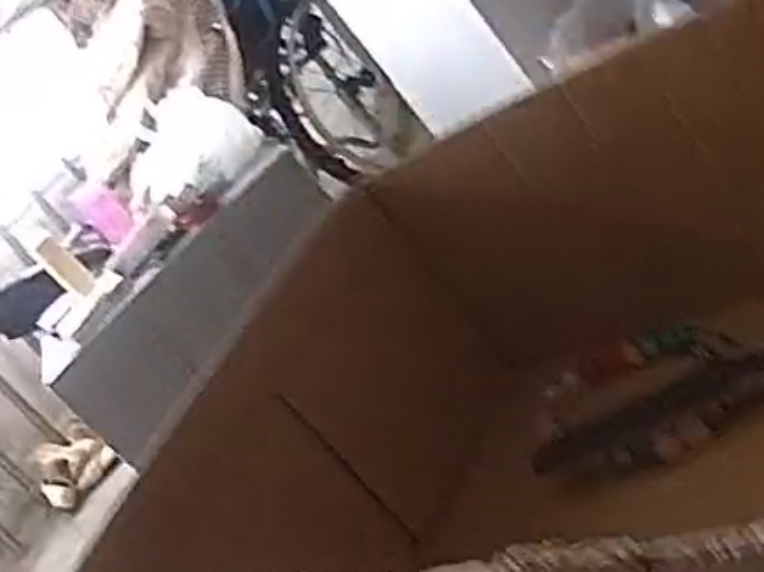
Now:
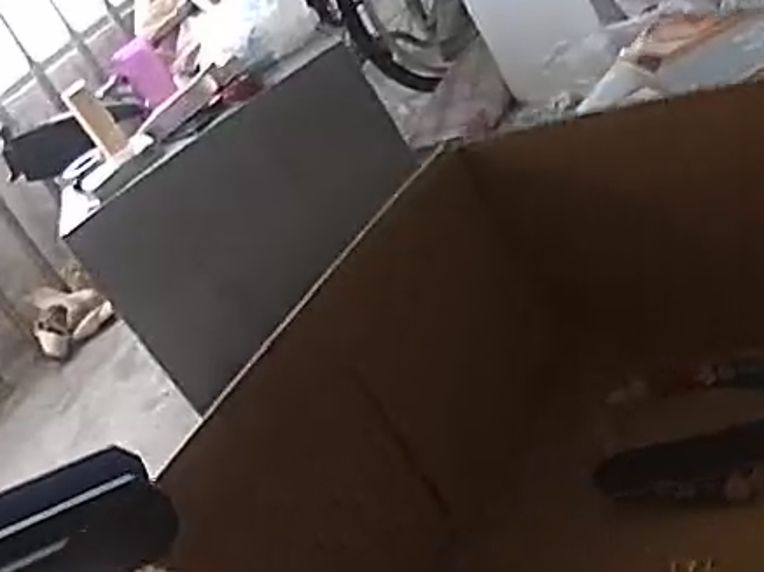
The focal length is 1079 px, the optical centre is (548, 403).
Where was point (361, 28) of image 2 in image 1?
[308, 139]
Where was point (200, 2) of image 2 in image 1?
[146, 137]
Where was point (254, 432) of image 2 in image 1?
[197, 469]
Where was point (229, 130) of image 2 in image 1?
[193, 254]
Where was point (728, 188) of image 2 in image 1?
[612, 165]
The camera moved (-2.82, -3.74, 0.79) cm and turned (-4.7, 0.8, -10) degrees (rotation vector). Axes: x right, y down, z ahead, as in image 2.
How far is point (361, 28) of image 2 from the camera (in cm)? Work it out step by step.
Match in image 1: (308, 139)
Lens distortion: too large to triangulate
Depth by eye ~ 219.5 cm
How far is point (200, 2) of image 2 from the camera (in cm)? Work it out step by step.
Match in image 1: (146, 137)
Lens distortion: too large to triangulate
Depth by eye ~ 193.5 cm
